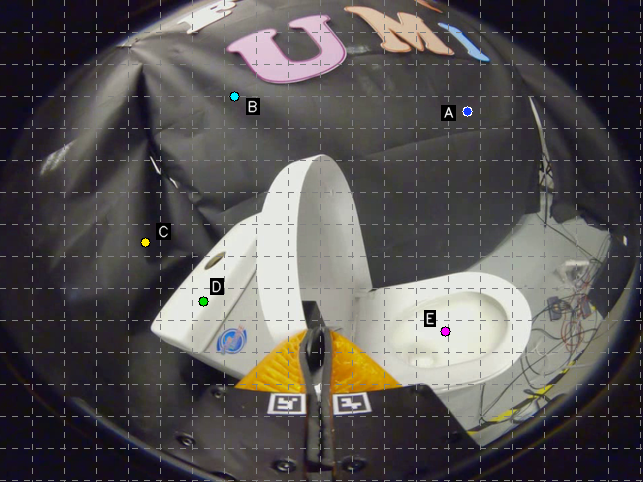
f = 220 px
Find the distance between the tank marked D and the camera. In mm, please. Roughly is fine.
241
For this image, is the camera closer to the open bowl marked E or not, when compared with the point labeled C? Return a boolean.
false
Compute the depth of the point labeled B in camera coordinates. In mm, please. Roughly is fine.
435
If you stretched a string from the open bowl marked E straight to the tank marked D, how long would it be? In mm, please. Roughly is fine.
560
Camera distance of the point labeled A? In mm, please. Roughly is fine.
479
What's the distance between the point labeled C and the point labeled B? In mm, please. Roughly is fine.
480
